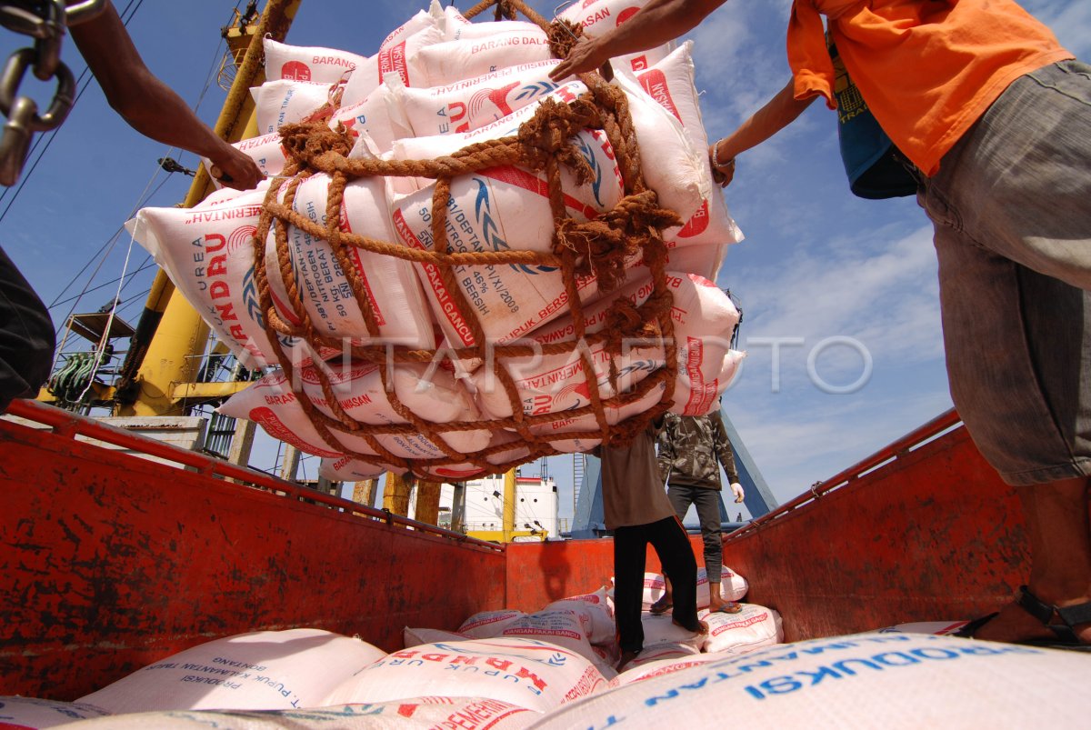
| breadth of the standing worker at column 640, row 530 | 1.2 feet |
| the standing worker at column 640, row 530 depth from viewpoint | 12.0 feet |
